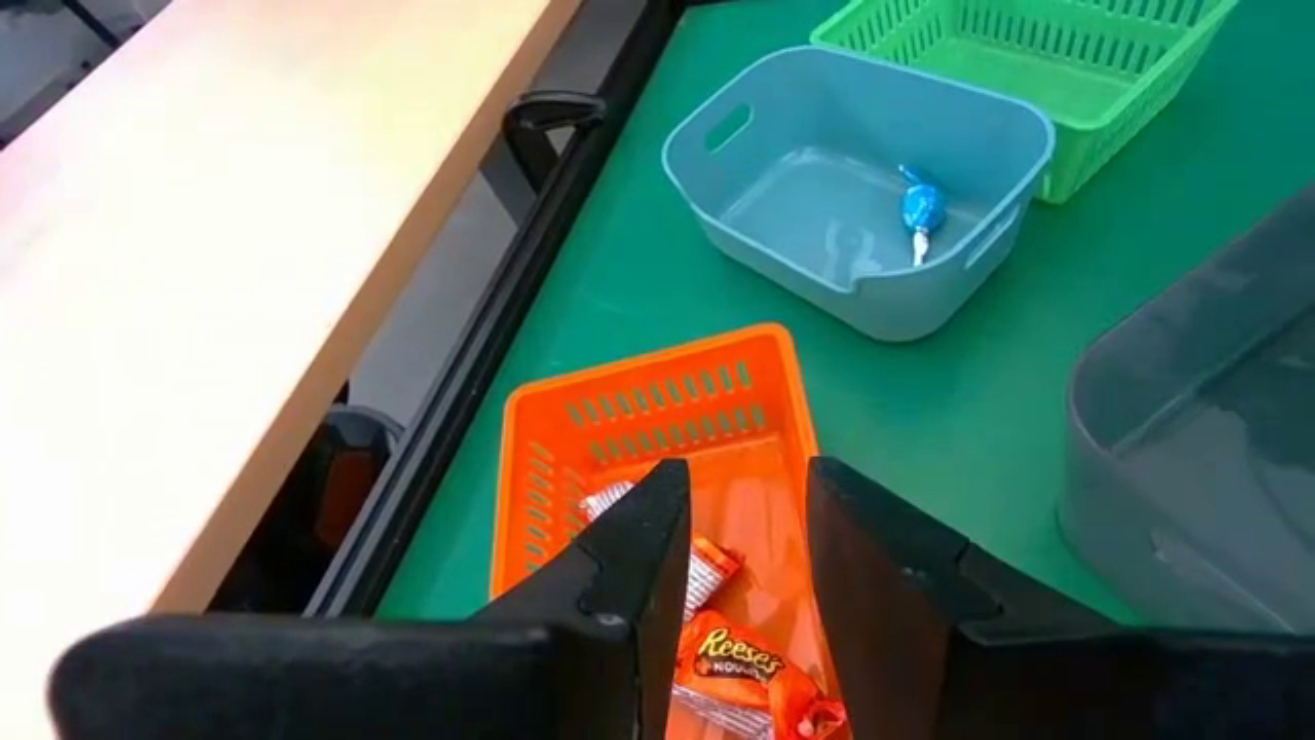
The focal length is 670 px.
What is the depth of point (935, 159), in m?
0.31
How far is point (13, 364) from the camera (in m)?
0.48
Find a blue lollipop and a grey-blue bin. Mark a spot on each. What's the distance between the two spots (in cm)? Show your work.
Blue lollipop: pixel (917, 210), depth ≈ 30.4 cm
Grey-blue bin: pixel (866, 196), depth ≈ 33.6 cm
Difference in the image plane ≈ 2.1 cm
Depth difference = 33.6 − 30.4 = 3.2 cm
Distance = √(difference in the image plane² + depth difference²) = √(2.1² + 3.2²) = 3.8 cm
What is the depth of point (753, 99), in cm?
34.0
